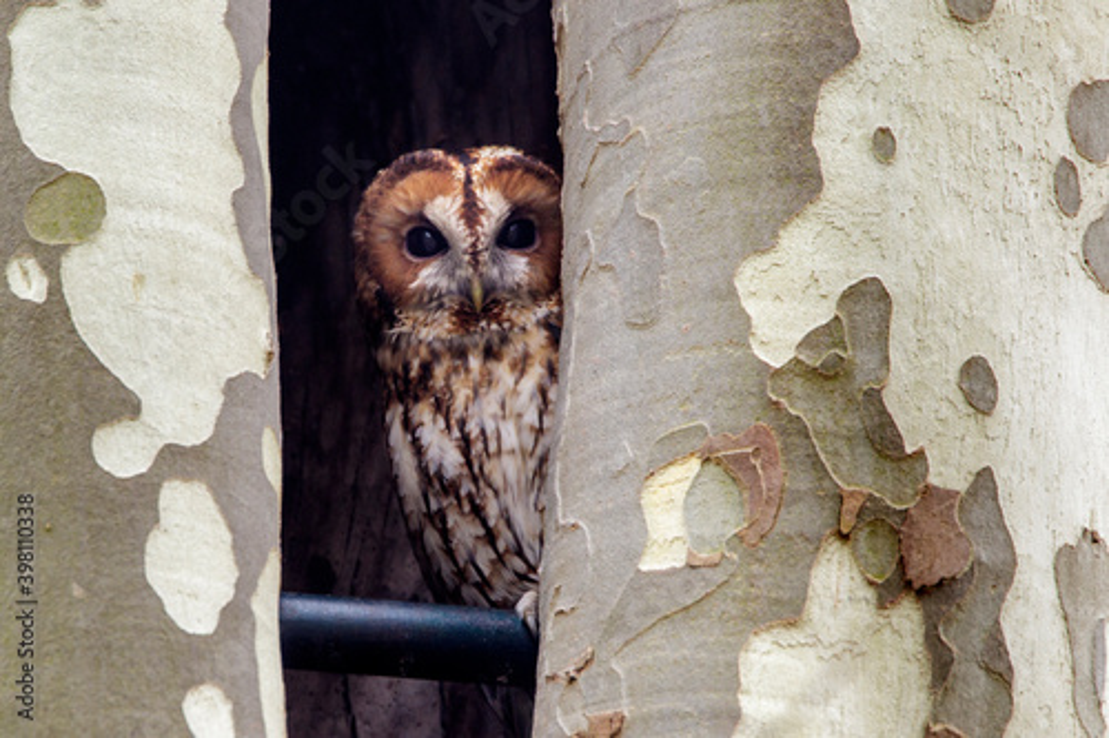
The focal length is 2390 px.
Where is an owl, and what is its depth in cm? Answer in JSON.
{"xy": [469, 360], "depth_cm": 148.7}
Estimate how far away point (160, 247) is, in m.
0.992
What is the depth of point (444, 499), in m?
1.496
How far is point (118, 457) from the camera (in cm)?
95.9
